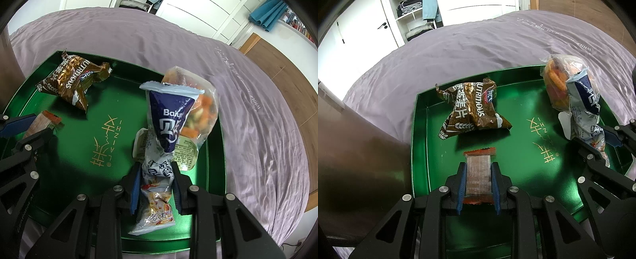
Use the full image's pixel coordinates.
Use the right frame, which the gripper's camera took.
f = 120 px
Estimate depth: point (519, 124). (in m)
0.151 m
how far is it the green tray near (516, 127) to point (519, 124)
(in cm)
0.7 cm
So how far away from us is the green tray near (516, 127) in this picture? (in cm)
14.9 cm
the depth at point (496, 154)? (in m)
0.137 m
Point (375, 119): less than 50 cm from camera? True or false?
true
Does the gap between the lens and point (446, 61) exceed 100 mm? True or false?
true
